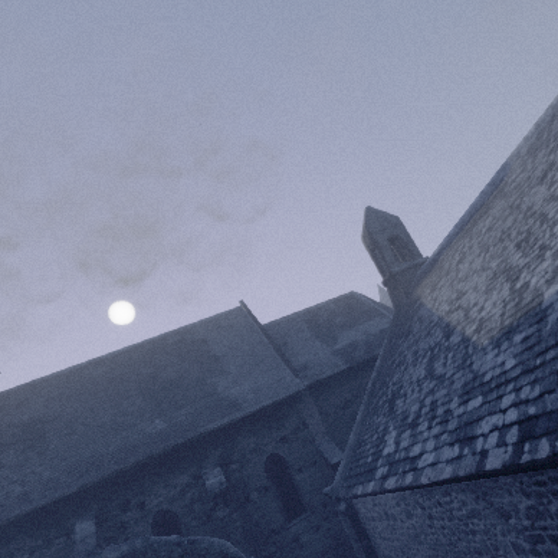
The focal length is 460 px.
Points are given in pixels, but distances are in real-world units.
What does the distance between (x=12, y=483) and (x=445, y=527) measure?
15628mm

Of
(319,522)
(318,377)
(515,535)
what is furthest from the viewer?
(318,377)

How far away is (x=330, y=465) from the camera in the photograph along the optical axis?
16.9 metres

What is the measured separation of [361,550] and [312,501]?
3.17m

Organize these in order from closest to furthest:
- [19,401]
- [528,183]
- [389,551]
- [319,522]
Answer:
[528,183] < [389,551] < [319,522] < [19,401]

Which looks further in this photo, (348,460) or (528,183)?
(348,460)

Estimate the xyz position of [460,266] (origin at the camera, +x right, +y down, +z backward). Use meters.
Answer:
(5.24, -0.34, -12.53)

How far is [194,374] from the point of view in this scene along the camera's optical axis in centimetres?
2119

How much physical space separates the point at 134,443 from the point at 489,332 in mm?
14565

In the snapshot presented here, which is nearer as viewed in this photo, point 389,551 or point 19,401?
point 389,551

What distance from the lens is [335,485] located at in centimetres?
1602

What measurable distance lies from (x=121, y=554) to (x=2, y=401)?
12.5 meters

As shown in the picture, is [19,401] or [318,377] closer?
[318,377]

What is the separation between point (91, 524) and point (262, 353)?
29.9ft

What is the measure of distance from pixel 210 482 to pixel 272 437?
9.40 feet

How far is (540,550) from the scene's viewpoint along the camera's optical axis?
6.12m

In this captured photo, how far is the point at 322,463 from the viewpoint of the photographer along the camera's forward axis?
1792 cm

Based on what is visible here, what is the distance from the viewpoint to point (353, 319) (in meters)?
23.5

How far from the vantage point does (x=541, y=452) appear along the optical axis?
5293mm

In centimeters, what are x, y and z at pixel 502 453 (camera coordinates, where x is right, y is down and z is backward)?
(328, 256, -620)

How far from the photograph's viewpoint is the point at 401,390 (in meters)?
13.3

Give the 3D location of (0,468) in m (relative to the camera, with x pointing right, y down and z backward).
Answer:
(-10.07, 7.07, -18.46)

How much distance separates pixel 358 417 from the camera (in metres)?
17.1
